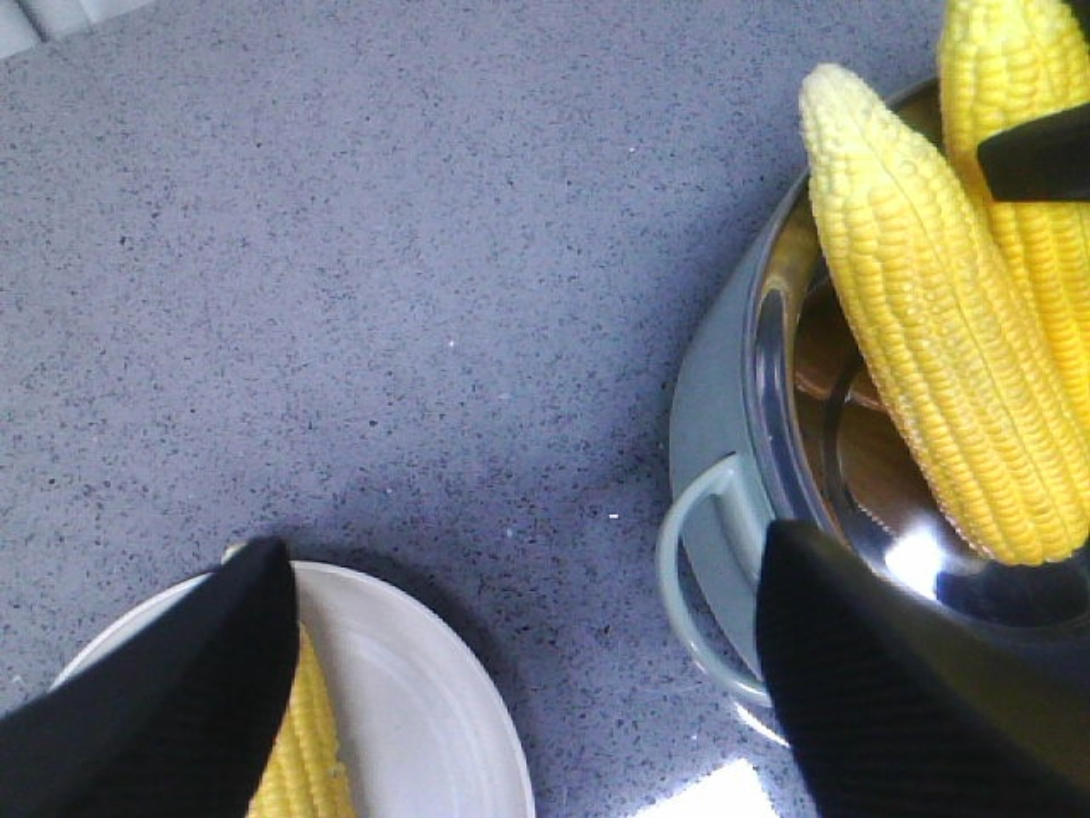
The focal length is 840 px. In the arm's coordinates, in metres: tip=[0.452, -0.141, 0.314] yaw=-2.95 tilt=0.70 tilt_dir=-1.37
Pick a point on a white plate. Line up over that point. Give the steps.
White plate: pixel (430, 742)
Spot straight below the gripper: (516, 634)
Gap right in the picture ≈ -0.033 m
Gap up in the picture ≈ -0.041 m
Picture right, in the arm's axes = (cos(yaw), sin(yaw)) = (cos(-2.95), sin(-2.95)) = (-0.982, -0.190)
Picture up, in the arm's axes = (-sin(yaw), cos(yaw)) = (0.190, -0.982)
Move = gap right × picture right + gap up × picture up = -0.033 × (-0.982, -0.190) + (-0.041) × (0.190, -0.982) = (0.025, 0.047) m
Goal = tip + move = (0.452, -0.141) + (0.025, 0.047) = (0.477, -0.094) m
Length of the move = √(0.025² + 0.047²) = 0.053 m
Already lined up (within 0.02 m)? 0.053 ≥ 0.02, so no
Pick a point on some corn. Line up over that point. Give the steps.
Corn: pixel (963, 374)
Spot straight below the gripper: (516, 634)
Gap right in the picture ≈ 0.133 m
Gap up in the picture ≈ 0.073 m
Picture right, in the arm's axes = (cos(yaw), sin(yaw)) = (cos(-2.95), sin(-2.95)) = (-0.982, -0.190)
Picture up, in the arm's axes = (-sin(yaw), cos(yaw)) = (0.190, -0.982)
Move = gap right × picture right + gap up × picture up = 0.133 × (-0.982, -0.190) + 0.073 × (0.190, -0.982) = (-0.117, -0.097) m
Goal = tip + move = (0.452, -0.141) + (-0.117, -0.097) = (0.335, -0.238) m
Length of the move = √((-0.117)² + (-0.097)²) = 0.152 m
Already lined up (within 0.02 m)? 0.152 ≥ 0.02, so no
